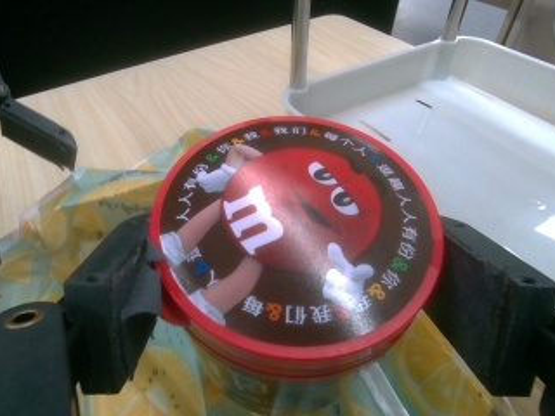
What's nearer the camera in this picture, the red-lidded candy tub seen at <295, 260> or point <44, 292>?
A. the red-lidded candy tub seen at <295, 260>
B. point <44, 292>
Answer: A.
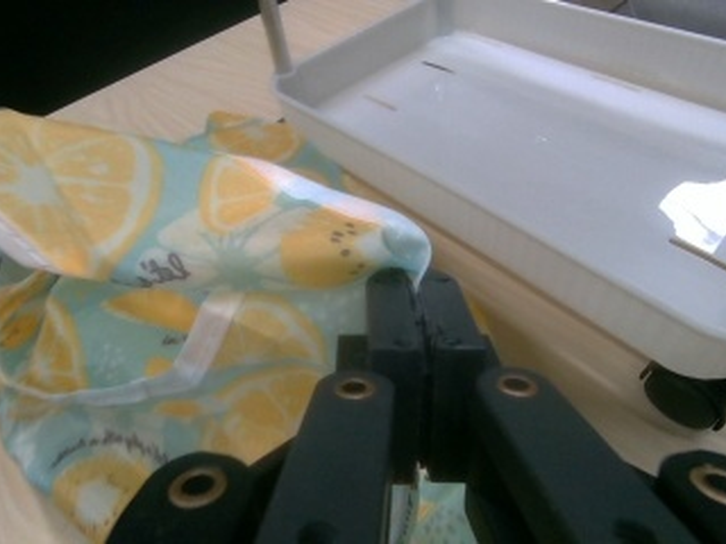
What's nearer the camera in this picture, point <690, 112> or point <681, 361>?
A. point <690, 112>
B. point <681, 361>
Answer: B.
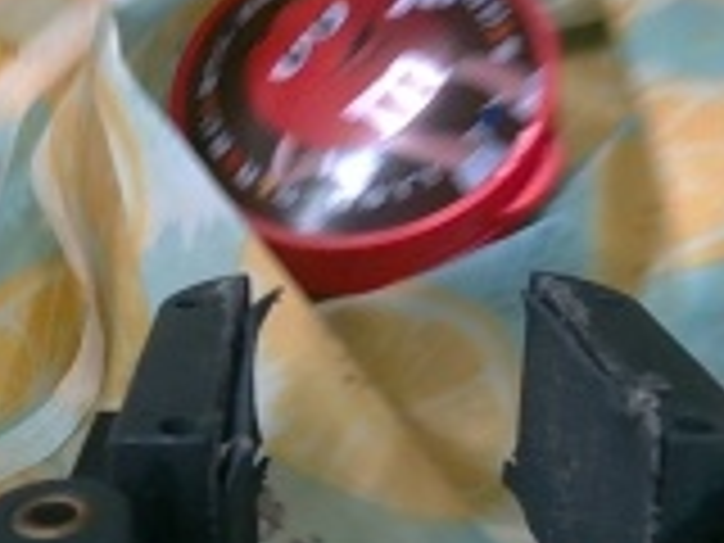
What's nearer the camera in this picture, point <346, 110> or point <165, 468>?
A. point <346, 110>
B. point <165, 468>
Answer: B.
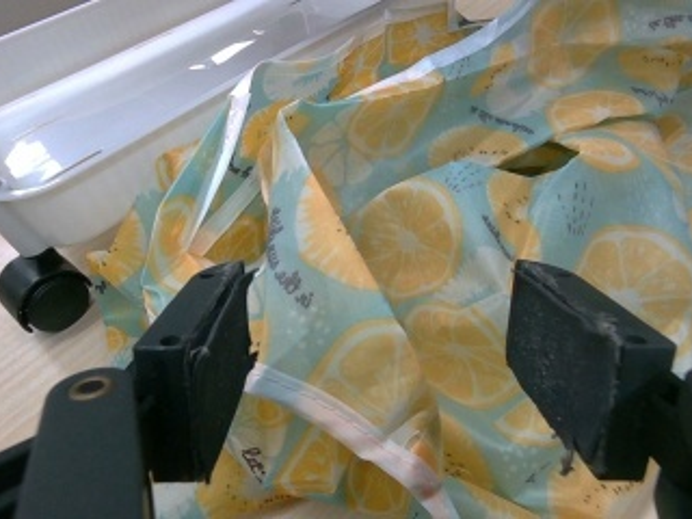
What's nearer the camera in this picture, point <40, 370> or point <156, 63>?
A. point <156, 63>
B. point <40, 370>
Answer: B.
